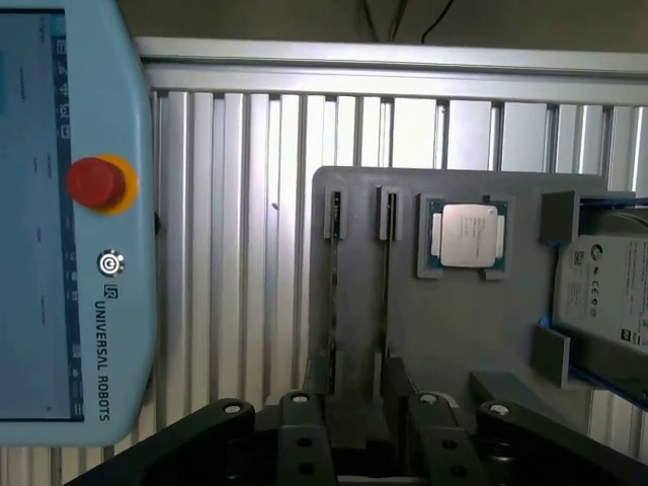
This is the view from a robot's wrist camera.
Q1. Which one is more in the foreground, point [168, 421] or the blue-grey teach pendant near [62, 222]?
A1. blue-grey teach pendant near [62, 222]

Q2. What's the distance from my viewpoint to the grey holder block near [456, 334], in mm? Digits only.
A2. 285

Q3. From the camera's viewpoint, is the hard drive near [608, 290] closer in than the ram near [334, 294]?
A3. Yep

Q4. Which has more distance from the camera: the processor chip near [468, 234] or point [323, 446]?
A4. processor chip near [468, 234]

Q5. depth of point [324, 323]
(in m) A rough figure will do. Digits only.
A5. 0.29

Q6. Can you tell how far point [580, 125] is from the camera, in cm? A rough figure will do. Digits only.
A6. 29

